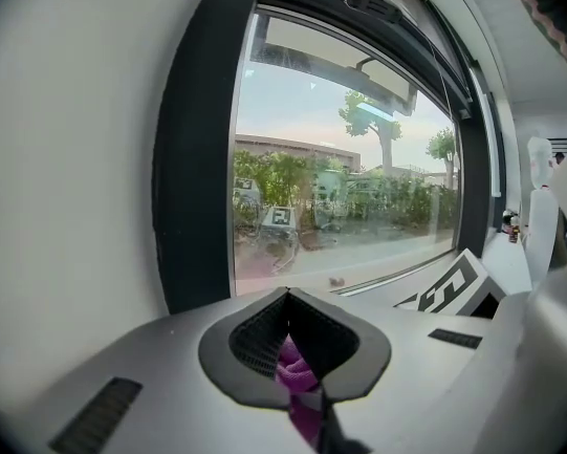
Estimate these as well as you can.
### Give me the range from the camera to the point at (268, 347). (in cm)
I'd estimate 8.5 cm.

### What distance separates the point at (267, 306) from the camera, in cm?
Estimated at 8.8 cm.

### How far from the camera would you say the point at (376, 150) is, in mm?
Around 292 mm.

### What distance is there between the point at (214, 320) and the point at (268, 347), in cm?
Best guess: 3.9 cm.

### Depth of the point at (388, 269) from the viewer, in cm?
The point at (388, 269) sits about 35.6 cm away.

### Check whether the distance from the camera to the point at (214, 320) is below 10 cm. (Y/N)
Y

